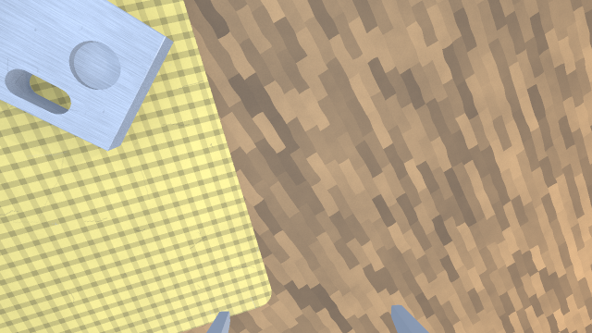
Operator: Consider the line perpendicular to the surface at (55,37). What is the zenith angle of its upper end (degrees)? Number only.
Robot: 0
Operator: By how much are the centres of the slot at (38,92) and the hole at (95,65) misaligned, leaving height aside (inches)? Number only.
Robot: 1.4
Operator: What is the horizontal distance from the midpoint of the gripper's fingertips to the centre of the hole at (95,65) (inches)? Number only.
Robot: 6.0
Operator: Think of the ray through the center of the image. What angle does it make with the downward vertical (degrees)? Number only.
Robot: 17
